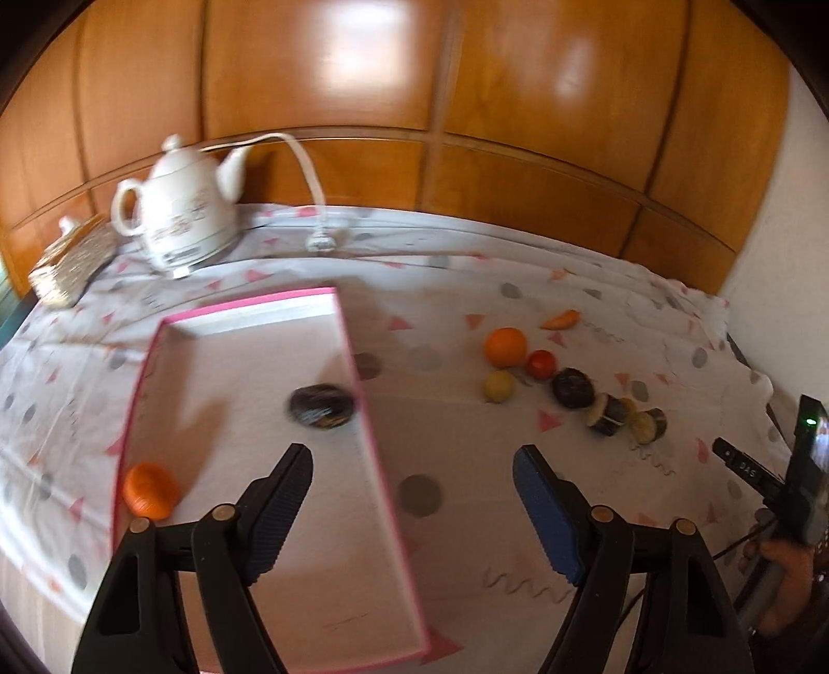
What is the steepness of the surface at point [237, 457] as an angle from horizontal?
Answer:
around 0 deg
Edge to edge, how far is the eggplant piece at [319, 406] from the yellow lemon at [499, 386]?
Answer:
around 11.0 cm
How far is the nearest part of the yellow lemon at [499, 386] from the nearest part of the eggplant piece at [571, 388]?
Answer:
around 4.2 cm
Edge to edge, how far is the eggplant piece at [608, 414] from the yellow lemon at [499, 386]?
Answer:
around 7.5 cm
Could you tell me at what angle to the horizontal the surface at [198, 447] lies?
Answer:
around 2 deg
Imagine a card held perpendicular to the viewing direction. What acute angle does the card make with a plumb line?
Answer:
around 42 deg
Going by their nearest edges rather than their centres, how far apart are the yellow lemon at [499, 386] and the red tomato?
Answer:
around 3.5 cm
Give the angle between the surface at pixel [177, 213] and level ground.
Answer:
around 75 deg
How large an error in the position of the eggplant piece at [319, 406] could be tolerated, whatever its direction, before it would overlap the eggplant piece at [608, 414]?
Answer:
around 19.8 cm
